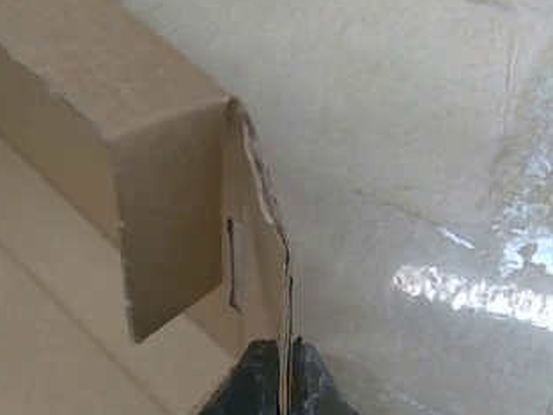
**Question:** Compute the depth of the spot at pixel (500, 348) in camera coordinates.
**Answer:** 217 millimetres

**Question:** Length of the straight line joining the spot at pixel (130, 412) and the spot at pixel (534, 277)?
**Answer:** 143 millimetres

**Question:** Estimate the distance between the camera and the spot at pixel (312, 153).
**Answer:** 250 millimetres

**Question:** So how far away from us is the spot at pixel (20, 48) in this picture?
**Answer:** 146 millimetres

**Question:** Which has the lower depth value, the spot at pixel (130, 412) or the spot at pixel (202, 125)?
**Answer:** The spot at pixel (202, 125)

